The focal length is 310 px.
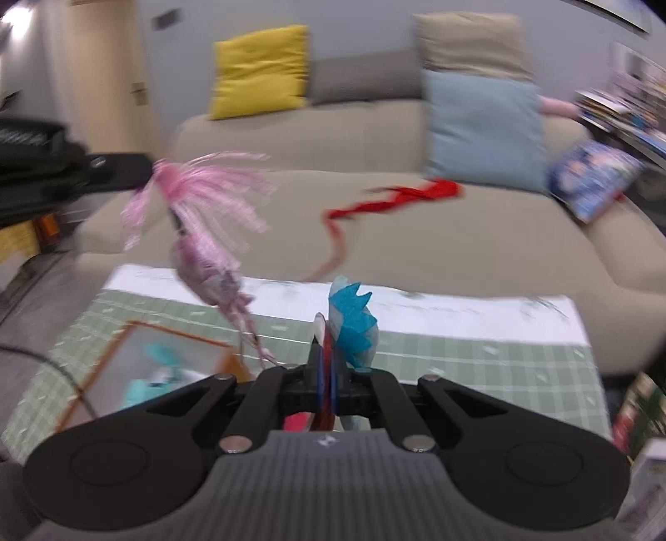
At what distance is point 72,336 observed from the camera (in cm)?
56.5

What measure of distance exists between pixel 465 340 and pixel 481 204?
19.07 inches

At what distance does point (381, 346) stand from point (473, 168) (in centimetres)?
69.6

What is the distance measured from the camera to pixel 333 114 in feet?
3.496

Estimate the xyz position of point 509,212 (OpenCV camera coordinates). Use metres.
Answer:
(0.507, -0.192, 0.754)

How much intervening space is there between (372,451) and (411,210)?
0.788 m

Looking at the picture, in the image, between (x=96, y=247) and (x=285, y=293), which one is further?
(x=96, y=247)

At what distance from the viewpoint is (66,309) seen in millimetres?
1332

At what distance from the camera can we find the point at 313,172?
3.606 ft

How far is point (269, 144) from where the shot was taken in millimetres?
1150

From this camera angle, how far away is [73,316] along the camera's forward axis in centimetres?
128.3

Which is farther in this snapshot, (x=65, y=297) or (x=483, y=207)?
(x=65, y=297)

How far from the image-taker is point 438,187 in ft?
2.713

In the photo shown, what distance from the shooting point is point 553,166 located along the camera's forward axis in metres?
0.821

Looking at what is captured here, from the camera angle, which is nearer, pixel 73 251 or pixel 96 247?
pixel 96 247

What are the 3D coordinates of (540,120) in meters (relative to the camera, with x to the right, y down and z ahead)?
(0.740, -0.560, 0.790)

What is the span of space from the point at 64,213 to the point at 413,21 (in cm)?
287.8

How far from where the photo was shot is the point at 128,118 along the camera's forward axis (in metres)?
2.057

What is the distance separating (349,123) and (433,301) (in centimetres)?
80.7

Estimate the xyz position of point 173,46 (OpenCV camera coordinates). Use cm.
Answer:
(-78.1, -118.9, 110.4)

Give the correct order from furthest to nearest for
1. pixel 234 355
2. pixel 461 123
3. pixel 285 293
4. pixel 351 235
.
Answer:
pixel 461 123
pixel 351 235
pixel 285 293
pixel 234 355

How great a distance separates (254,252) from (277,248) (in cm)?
5.7

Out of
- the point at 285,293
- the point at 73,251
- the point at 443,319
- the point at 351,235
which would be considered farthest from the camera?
the point at 73,251
